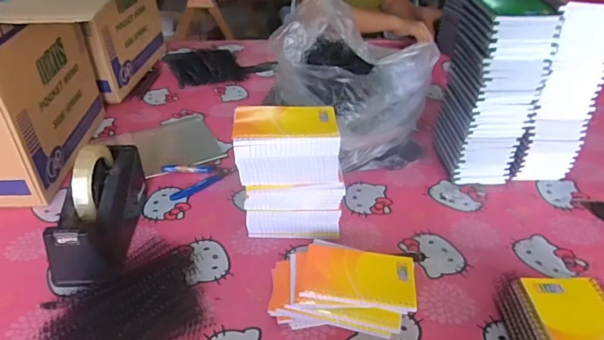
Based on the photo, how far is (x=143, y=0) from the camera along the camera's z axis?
105.9 centimetres

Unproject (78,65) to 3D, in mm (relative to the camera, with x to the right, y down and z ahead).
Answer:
(-415, -193, 807)

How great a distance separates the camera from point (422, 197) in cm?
71.8

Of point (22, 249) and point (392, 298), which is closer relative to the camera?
point (392, 298)

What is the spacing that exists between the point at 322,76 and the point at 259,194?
0.188 meters

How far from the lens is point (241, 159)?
0.549m

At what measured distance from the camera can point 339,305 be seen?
19.40 inches

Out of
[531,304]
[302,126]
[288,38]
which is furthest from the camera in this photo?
[288,38]

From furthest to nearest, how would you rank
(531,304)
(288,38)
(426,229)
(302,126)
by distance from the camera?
1. (288,38)
2. (426,229)
3. (302,126)
4. (531,304)

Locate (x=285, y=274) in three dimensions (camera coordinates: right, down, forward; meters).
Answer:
(-0.021, 0.128, 0.539)

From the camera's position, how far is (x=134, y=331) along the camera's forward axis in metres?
0.483

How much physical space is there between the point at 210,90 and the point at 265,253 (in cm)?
55.2

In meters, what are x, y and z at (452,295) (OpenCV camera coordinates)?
(0.189, 0.159, 0.558)

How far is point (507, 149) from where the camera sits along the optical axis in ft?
2.337

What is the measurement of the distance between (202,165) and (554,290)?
0.556 metres

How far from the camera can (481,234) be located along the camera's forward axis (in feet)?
2.136

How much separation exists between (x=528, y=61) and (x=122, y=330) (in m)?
0.617

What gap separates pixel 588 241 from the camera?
2.079 ft

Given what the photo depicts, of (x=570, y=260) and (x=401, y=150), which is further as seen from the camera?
(x=401, y=150)

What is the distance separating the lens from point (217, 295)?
553 millimetres

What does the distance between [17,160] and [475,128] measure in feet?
2.244

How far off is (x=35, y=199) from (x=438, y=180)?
0.654 metres
